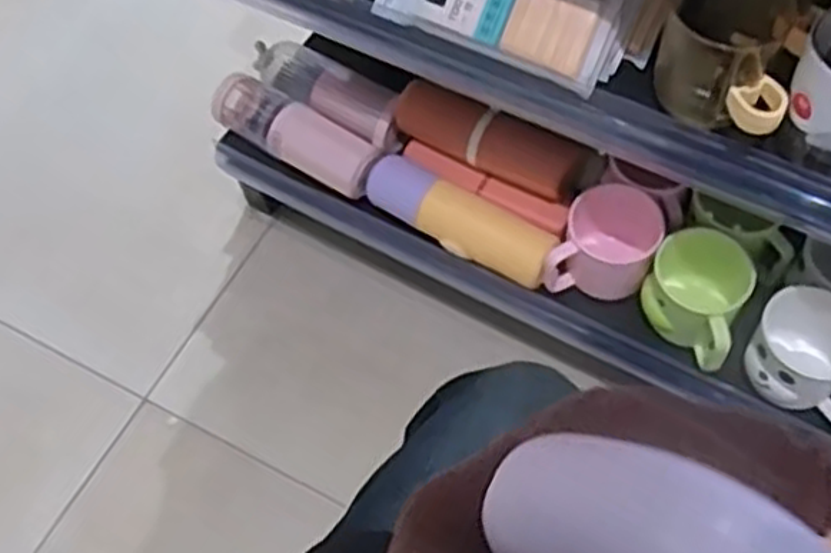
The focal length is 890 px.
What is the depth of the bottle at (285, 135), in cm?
101.6
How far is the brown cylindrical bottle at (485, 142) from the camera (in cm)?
94.8
